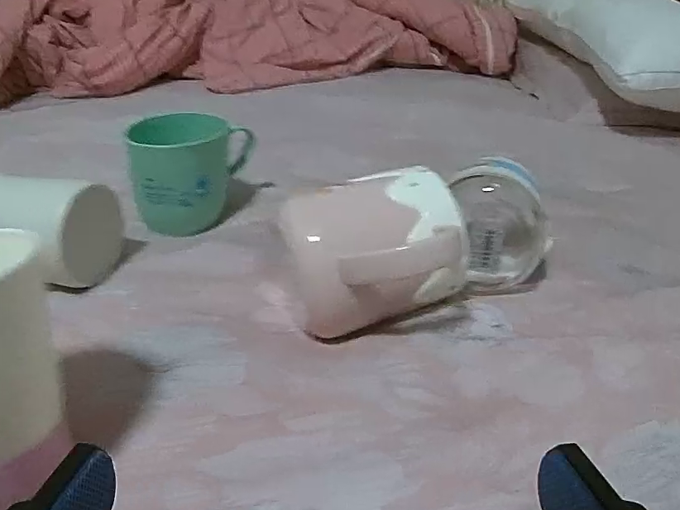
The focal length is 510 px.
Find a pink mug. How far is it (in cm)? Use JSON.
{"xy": [376, 245], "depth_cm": 25.6}
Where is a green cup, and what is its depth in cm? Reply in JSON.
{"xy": [179, 152], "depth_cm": 37.1}
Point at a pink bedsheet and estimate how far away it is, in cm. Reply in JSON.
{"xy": [243, 29], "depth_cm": 100.2}
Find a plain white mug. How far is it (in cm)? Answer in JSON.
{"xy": [73, 220], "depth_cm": 30.0}
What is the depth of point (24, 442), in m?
0.159
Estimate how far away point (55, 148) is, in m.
0.643
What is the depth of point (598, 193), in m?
0.486
